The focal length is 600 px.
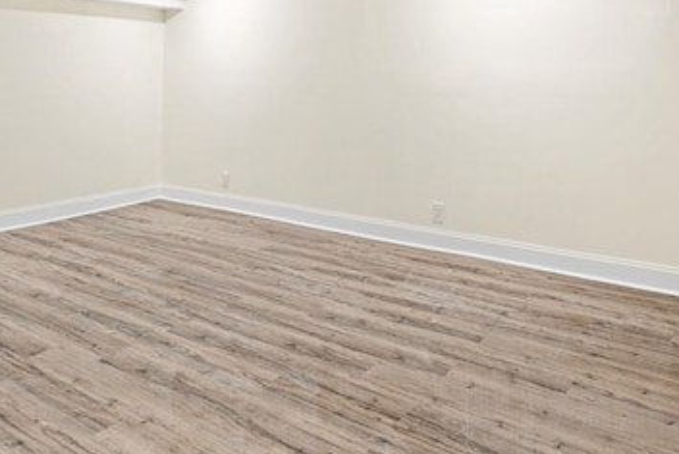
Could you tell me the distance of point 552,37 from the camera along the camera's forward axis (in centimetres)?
402

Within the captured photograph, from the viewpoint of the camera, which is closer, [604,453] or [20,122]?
[604,453]

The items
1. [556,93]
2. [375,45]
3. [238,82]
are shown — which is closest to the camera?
[556,93]

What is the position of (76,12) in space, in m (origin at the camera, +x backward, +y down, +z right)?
(-5.26, -1.98, -2.43)

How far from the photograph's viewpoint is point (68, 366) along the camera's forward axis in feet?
8.77

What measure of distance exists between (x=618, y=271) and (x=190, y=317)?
2716 millimetres

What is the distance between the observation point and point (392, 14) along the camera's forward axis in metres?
4.68

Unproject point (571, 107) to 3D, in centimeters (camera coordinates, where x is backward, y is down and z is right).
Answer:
(-403, -81, 154)

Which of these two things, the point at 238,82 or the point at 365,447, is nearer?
the point at 365,447

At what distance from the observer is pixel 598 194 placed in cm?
404

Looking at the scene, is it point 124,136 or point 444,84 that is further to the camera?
point 124,136

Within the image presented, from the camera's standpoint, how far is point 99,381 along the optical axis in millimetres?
2558

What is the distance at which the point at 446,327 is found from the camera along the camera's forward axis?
3.29m

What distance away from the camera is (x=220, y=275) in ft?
13.1

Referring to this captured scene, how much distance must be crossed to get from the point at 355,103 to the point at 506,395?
2980 mm

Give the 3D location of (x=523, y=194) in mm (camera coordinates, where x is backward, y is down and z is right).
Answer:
(-4320, -246, 1288)

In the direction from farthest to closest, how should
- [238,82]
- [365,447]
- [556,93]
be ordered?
[238,82]
[556,93]
[365,447]

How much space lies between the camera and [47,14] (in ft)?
16.5

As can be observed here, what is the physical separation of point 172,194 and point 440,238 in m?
3.04

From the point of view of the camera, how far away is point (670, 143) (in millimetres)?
3745

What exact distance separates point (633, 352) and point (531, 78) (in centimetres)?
196

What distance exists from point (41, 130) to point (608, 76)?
4548mm

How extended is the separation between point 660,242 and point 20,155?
4933 mm
